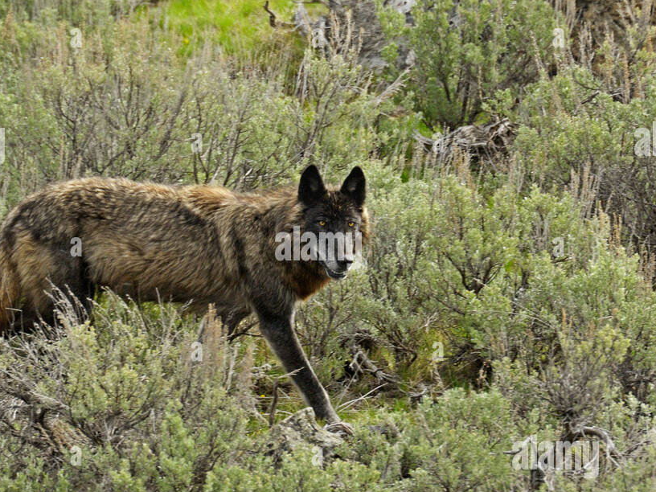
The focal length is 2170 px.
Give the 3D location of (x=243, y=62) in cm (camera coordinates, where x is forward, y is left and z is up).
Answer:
(2049, 80, 173)

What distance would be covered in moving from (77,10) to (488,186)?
20.1 feet

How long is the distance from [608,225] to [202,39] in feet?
31.3

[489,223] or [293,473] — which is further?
[489,223]

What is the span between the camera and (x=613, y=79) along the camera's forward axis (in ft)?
55.9

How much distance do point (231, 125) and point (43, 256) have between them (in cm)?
427

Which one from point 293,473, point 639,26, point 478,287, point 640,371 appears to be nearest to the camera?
point 293,473

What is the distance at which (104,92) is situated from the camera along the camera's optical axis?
53.2 ft

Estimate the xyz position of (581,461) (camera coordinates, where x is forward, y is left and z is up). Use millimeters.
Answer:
(10691, -1253, -1066)

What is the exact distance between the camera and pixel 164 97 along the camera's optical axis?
54.4 ft

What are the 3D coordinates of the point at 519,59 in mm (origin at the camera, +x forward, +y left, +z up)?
(19573, -1728, 1677)

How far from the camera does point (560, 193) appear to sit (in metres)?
16.3

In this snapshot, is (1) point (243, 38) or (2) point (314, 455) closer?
(2) point (314, 455)

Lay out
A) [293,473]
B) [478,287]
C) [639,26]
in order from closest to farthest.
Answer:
[293,473] < [478,287] < [639,26]

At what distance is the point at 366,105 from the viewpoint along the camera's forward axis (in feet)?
60.1

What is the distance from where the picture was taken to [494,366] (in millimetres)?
11861

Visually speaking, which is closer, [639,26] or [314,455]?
[314,455]

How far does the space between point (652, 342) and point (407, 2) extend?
400 inches

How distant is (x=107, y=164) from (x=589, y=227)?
4.01m

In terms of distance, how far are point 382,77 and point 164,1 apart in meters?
4.58

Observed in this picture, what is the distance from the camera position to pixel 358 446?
11452 millimetres

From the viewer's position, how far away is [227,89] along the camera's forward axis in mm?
17163

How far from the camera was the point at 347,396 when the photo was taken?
14188mm
